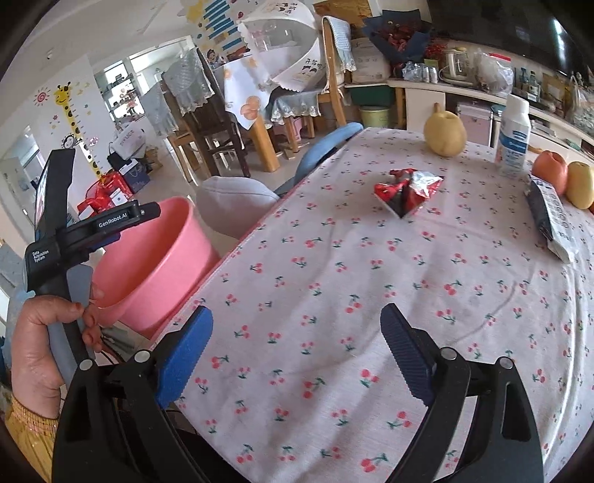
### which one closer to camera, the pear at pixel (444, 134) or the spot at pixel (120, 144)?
pear at pixel (444, 134)

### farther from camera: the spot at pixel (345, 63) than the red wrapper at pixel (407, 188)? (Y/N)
Y

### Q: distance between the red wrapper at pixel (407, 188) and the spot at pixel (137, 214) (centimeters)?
26.2

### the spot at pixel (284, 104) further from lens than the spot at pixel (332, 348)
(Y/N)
Y

